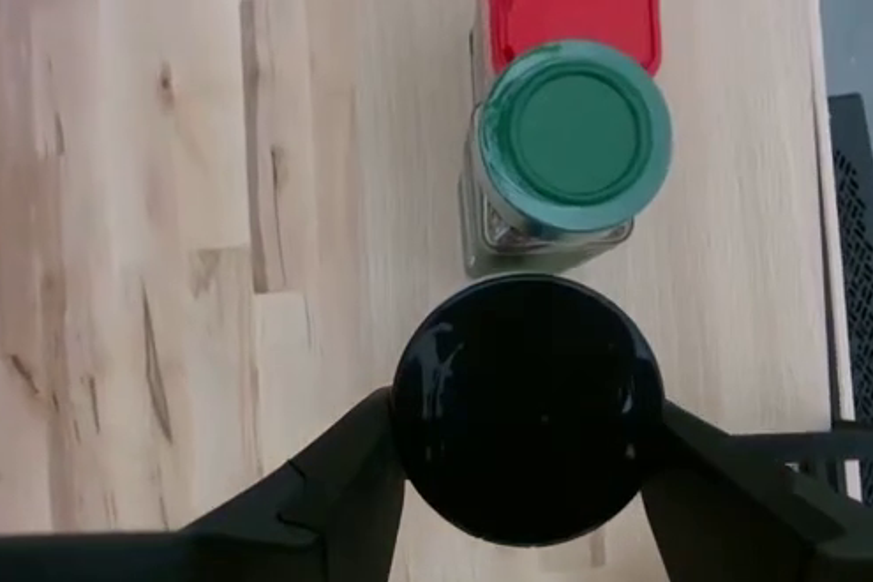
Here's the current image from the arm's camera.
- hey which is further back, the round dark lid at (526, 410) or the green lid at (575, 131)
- The green lid, I'd say.
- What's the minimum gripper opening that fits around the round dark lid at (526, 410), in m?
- It's about 0.043 m across.
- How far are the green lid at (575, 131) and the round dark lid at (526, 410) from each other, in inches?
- That's roughly 2.8 in.
